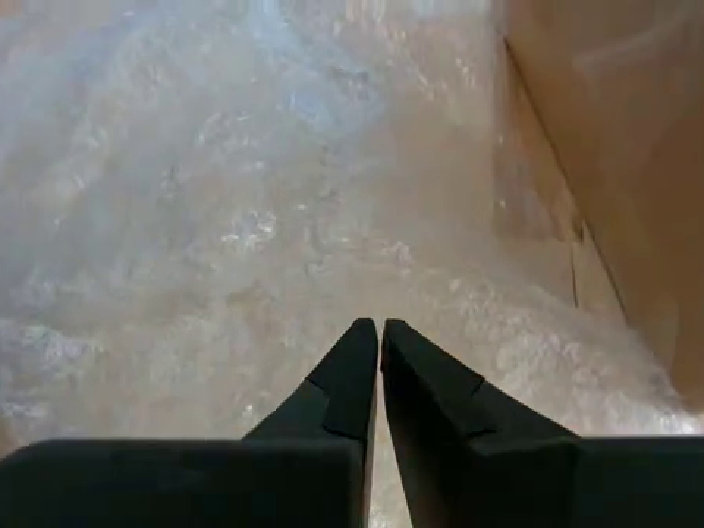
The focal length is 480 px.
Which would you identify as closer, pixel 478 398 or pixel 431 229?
pixel 478 398

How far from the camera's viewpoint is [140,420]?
0.198m

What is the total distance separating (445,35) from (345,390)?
25.1 centimetres

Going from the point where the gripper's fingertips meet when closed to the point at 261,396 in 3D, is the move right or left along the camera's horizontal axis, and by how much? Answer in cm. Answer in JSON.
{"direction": "left", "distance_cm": 4.7}

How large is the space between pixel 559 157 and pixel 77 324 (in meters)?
0.243

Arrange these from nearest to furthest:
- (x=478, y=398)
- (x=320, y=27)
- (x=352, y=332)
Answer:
(x=478, y=398) < (x=352, y=332) < (x=320, y=27)

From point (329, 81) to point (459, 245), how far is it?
11.6cm

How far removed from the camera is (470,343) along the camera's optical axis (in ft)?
0.671

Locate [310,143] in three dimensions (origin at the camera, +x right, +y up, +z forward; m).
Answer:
(-0.021, 0.062, 0.244)

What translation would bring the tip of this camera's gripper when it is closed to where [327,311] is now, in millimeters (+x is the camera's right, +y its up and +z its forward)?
(-20, -2, 102)

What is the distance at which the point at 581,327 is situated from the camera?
20.5cm

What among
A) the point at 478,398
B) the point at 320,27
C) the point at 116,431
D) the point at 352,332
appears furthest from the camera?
the point at 320,27

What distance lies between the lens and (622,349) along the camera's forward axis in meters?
0.201

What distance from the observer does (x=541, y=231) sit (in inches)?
8.75

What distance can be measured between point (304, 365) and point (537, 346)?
10.0 centimetres

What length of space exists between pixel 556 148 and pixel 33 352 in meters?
0.265

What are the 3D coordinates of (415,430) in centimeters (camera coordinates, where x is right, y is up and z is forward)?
(1.0, -2.7, 7.7)

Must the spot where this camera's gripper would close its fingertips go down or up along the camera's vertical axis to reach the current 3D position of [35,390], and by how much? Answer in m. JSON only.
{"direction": "down", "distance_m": 0.036}

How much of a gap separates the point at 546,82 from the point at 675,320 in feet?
0.410

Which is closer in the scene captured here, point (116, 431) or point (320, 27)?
point (116, 431)

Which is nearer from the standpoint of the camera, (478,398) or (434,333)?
(478,398)

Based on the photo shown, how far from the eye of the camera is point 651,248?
0.619 ft

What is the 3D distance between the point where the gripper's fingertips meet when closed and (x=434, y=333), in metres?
0.102

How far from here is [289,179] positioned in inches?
9.31

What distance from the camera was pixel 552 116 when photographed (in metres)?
0.234

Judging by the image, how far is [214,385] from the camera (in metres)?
0.202

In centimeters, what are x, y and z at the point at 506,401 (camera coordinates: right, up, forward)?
(2.2, -2.0, 6.8)
